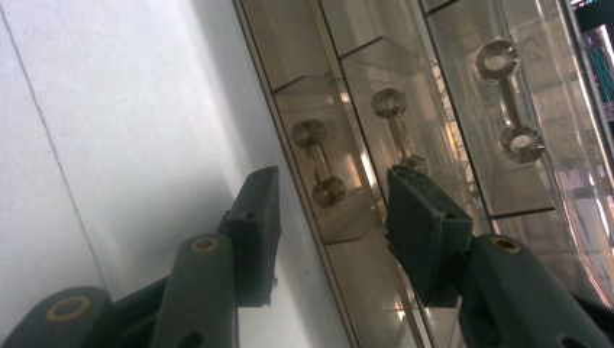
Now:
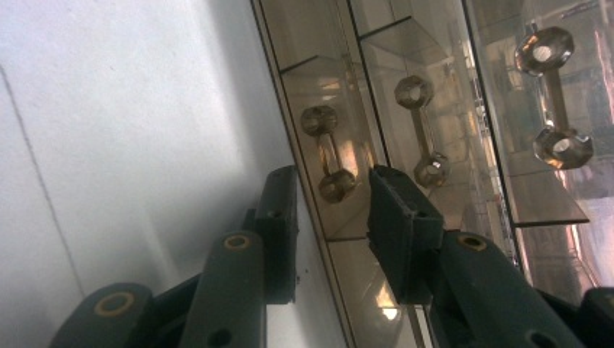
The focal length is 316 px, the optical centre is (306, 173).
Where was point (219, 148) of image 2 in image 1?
[219, 163]
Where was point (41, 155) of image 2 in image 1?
[70, 176]
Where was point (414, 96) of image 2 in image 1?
[390, 106]
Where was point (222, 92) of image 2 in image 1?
[220, 113]
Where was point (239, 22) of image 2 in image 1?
[233, 51]
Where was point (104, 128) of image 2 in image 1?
[120, 151]
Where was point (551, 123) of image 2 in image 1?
[509, 123]
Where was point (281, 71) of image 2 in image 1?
[273, 92]
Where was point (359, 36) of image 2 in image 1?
[339, 56]
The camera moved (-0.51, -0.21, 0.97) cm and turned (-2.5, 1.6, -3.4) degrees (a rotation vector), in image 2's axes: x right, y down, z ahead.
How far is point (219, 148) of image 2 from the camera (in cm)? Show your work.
In image 1: (219, 163)
Lens distortion: small
Corrected for the turn = (219, 163) rotated by (2.5, -1.6, 3.4) degrees = (210, 144)
Disparity in x = 210 - 219 = -9 px, too small to triangulate
Depth ≈ 9.8 cm
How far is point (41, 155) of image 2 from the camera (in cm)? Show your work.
In image 1: (70, 176)
Lens distortion: small
Corrected for the turn = (70, 176) rotated by (2.5, -1.6, 3.4) degrees = (56, 148)
Disparity in x = 56 - 41 = 15 px
Pixels from centre = 56 - 306 = -250 px
Depth = (focal length * move right - pixels from centre * move ahead) / disparity = (316 * (-0.51) - (-250) * 0.97) / 15 = (-161.16 - (-242.5)) / 15 = 81.34 / 15 = 5.4 cm
